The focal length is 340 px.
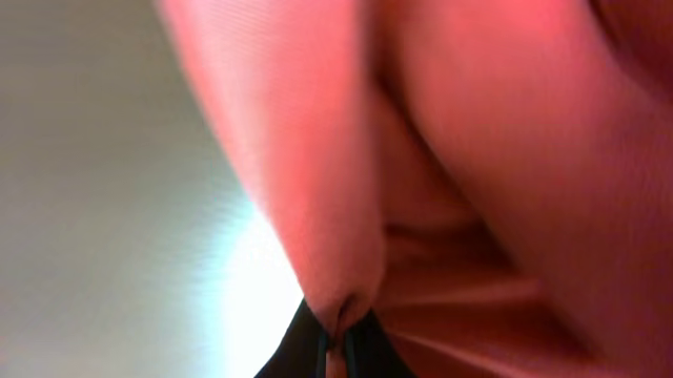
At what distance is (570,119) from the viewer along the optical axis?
0.11 meters

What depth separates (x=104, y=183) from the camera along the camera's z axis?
14.7 cm

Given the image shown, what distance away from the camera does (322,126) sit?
0.12 m

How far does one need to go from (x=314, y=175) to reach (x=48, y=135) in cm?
12.8

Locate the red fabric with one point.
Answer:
(442, 159)

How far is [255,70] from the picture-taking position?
12.2cm

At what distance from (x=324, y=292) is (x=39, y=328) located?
0.597 feet

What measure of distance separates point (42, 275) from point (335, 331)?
0.584 ft

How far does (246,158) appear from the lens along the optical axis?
127mm

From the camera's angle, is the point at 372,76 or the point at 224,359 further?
the point at 224,359

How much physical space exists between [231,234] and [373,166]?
0.200 ft

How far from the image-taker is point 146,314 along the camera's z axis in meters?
0.15

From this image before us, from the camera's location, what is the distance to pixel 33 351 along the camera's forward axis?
18.0 centimetres

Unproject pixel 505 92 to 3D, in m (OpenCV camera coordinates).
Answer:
(0.057, -0.032, 0.113)

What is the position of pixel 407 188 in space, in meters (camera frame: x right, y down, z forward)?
(0.027, 0.000, 0.125)

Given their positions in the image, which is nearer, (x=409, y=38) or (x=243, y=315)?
(x=409, y=38)

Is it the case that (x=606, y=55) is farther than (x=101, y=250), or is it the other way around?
(x=101, y=250)

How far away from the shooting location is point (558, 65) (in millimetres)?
109
